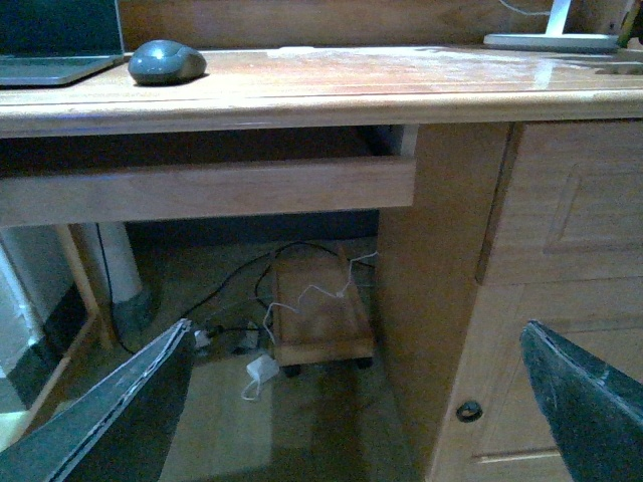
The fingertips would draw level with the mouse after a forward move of 33.8 centimeters.
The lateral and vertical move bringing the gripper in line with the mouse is 16.1 centimeters to the left and 3.1 centimeters up.
